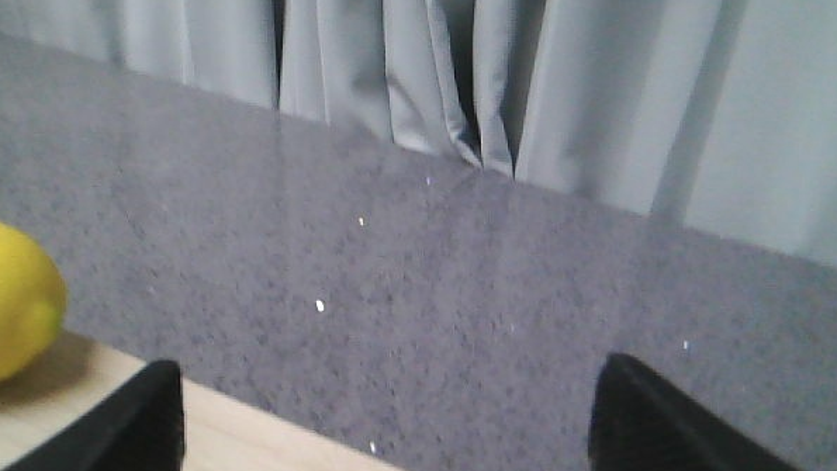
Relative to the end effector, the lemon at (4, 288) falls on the left.
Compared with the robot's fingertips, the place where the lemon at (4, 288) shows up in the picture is higher.
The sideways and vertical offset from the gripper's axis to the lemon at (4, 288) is 0.143 m to the left and 0.043 m down.
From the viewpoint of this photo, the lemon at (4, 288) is 0.255 m away.
